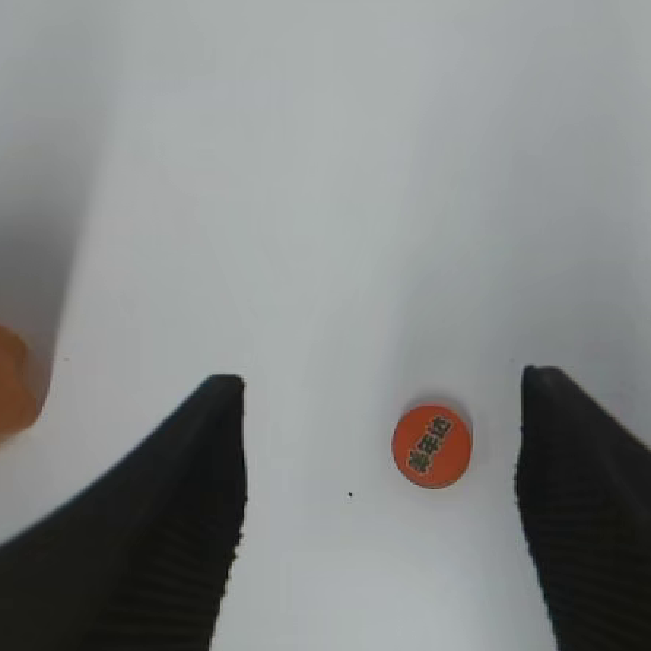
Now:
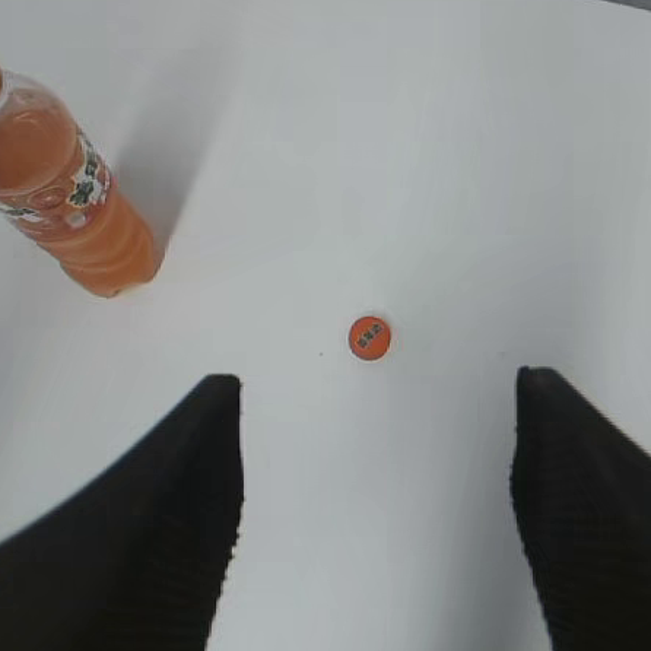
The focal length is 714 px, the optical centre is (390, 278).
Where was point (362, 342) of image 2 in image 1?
[420, 460]
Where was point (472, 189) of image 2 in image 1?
[555, 120]
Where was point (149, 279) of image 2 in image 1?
[30, 423]
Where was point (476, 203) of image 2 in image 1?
[569, 143]
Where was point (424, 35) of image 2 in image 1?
out of view
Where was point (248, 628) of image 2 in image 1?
out of view
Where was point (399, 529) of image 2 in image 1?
out of view
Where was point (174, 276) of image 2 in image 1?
[69, 404]
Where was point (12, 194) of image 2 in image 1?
out of view
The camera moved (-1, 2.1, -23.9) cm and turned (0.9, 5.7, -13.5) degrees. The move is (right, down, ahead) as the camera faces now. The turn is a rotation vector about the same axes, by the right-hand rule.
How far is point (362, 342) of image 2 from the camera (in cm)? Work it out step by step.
Same point in image 1: (420, 460)
Lens distortion: small
Corrected for the turn = (420, 460) rotated by (-0.9, -5.7, 13.5) degrees = (305, 466)
Parallax in y = 466 - 342 = 124 px
Pixels from centre = 466 - 278 = 188 px
Depth = (focal length * move down - pixels from centre * move ahead) / parallax = (714 * 2.1 - 188 * (-23.9)) / 124 = (1499.4 - (-4493.2)) / 124 = 5992.6 / 124 = 48.3 cm
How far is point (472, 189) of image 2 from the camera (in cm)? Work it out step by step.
Same point in image 1: (555, 120)
Lens distortion: small
Corrected for the turn = (555, 120) rotated by (-0.9, -5.7, 13.5) degrees = (512, 168)
Parallax in x = 512 - 472 = 40 px
Pixels from centre = 512 - 390 = 122 px
Depth = (focal length * move right - pixels from centre * move ahead) / parallax = (714 * (-1) - 122 * (-23.9)) / 40 = (-714 - (-2915.8)) / 40 = 2201.8 / 40 = 55.0 cm
